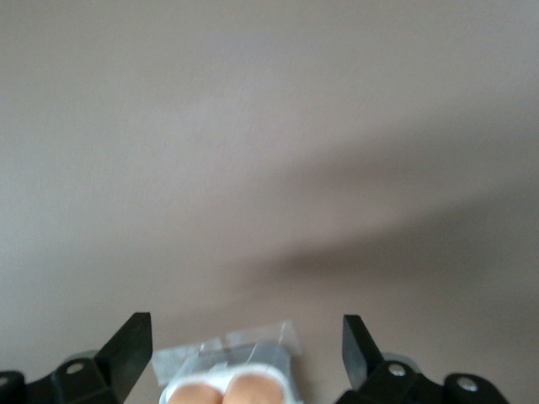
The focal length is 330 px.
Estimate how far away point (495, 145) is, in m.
0.208
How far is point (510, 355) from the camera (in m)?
0.233
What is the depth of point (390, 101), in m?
0.211
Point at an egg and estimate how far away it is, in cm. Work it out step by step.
Pixel: (248, 389)
Edges: (226, 388), (281, 388)
Span in the image = 281 − 226 = 55 px
True span ≈ 4.1 cm
Depth = focal length × true span ÷ span in the image = 330 × 4.1 ÷ 55 = 24.6 cm
